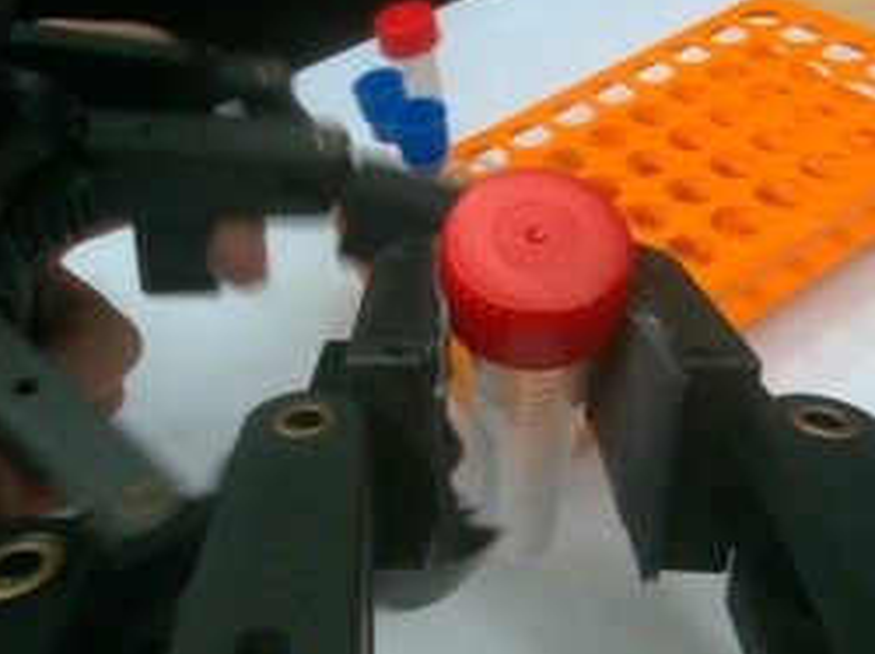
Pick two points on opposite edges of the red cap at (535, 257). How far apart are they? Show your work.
True span ≈ 1.9 cm
Edges: (535, 169), (535, 368)
Apparent span = 368 - 169 = 199 px
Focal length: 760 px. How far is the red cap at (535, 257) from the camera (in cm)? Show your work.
Depth = focal length · true span / apparent span = 760 · 1.9 / 199 = 7.3 cm
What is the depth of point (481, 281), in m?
0.07
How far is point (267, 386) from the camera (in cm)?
30.4
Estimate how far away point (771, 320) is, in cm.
28.8
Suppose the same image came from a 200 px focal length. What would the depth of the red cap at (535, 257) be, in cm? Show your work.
Depth = focal length · true span / apparent span = 200 · 1.9 / 199 = 1.9 cm
